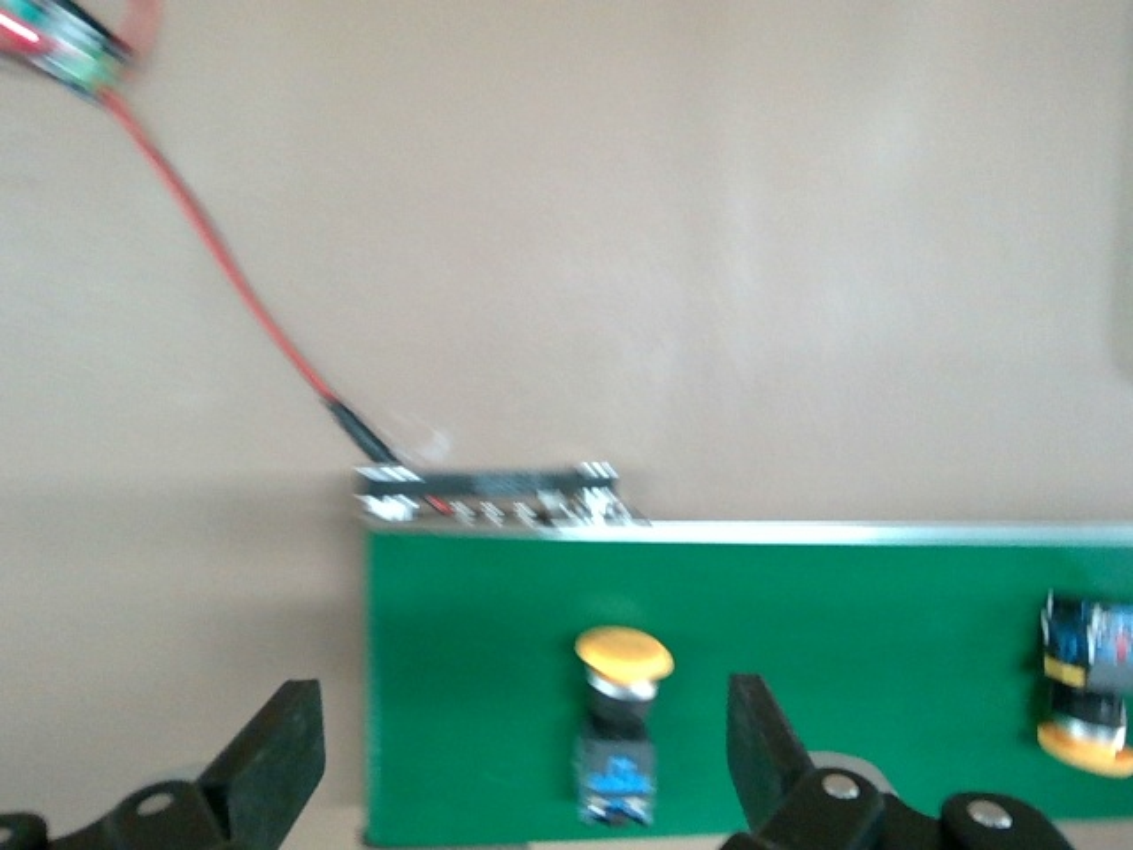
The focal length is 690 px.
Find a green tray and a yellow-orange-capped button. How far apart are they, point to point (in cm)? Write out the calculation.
Green tray: at (891, 636), depth: about 33.6 cm
Yellow-orange-capped button: at (627, 656), depth: about 31.2 cm
Gap in the image plane: about 13.2 cm
Depth gap = 33.6 - 31.2 = 2.4 cm
Total distance = sqrt(gap in the image plane^2 + depth gap^2) = sqrt(13.2^2 + 2.4^2) = 13.4 cm
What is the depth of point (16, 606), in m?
0.363
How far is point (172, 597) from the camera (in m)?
0.370
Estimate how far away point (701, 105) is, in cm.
37.7
